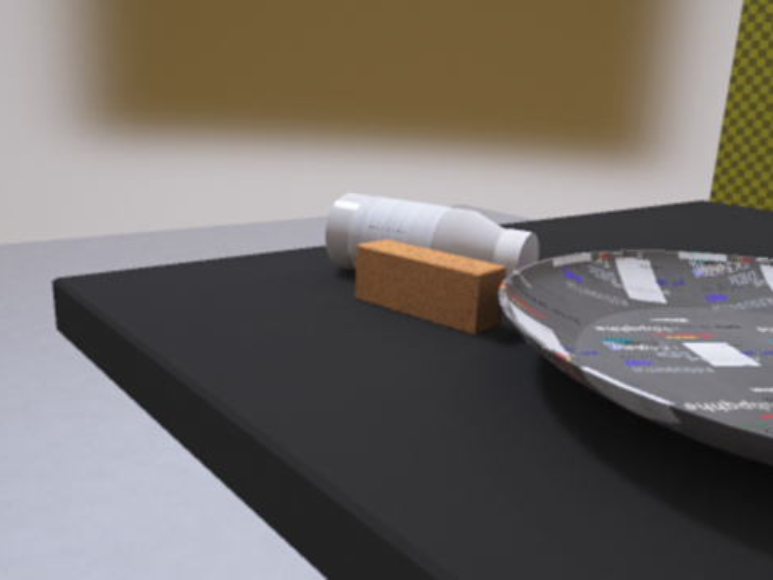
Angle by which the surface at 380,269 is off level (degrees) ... 90
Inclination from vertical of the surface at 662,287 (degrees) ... 61
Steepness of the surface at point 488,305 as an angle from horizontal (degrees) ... 90
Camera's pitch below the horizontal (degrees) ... 16
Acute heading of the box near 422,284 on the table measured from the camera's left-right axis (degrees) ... 42
